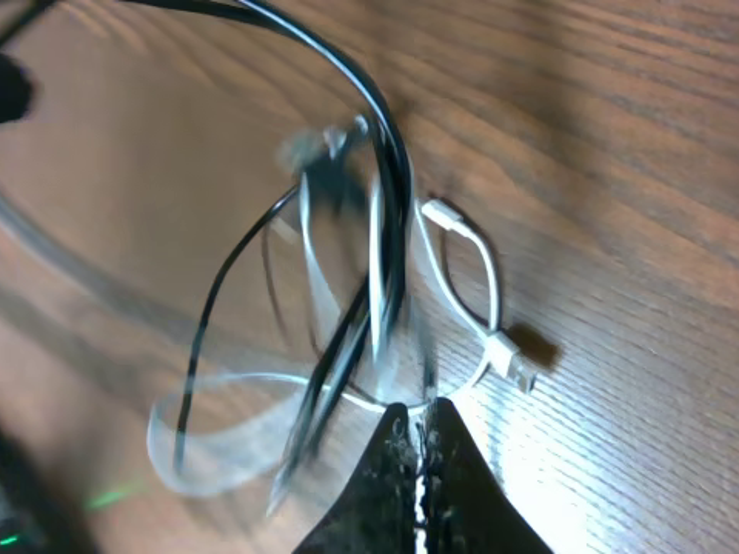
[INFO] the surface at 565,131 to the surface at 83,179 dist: 387 mm
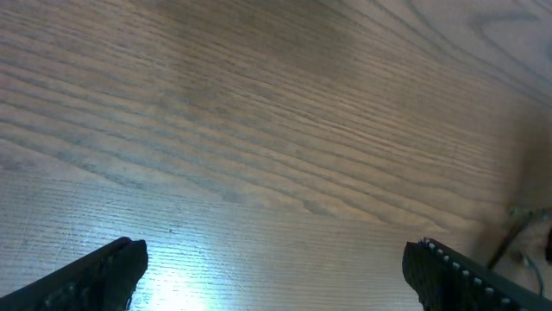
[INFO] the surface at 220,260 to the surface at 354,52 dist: 239 mm
